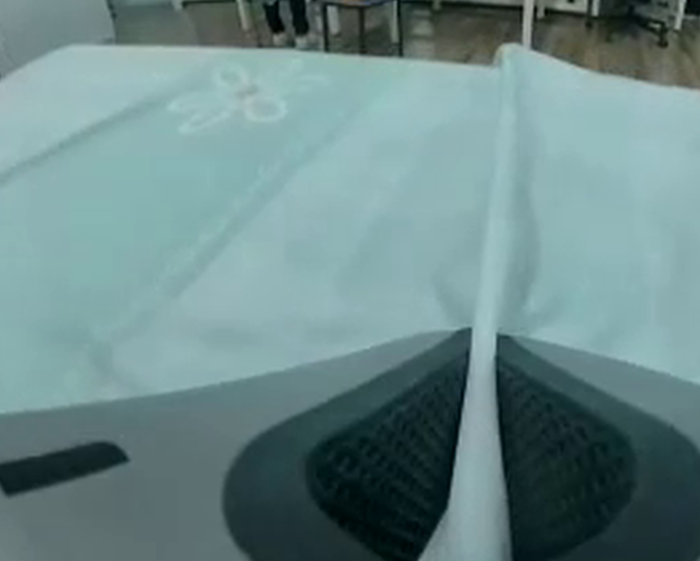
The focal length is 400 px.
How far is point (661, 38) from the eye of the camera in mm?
1848

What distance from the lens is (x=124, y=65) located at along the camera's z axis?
1.693ft

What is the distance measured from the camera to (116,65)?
1.724ft

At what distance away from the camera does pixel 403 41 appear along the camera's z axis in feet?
7.836
